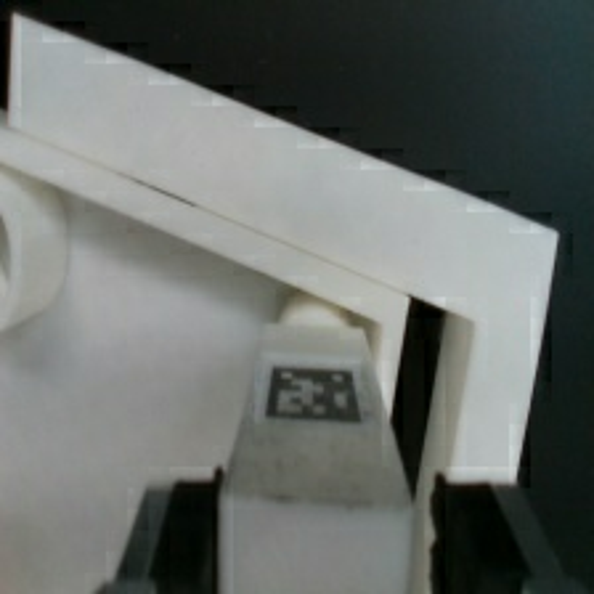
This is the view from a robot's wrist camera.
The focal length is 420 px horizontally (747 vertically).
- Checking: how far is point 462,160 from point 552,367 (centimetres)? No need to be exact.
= 5
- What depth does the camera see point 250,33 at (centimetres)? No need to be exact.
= 15
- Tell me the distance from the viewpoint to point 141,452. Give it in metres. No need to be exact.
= 0.16
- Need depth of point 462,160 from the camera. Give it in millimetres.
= 147
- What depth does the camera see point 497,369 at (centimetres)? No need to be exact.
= 13
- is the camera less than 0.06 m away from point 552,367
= No
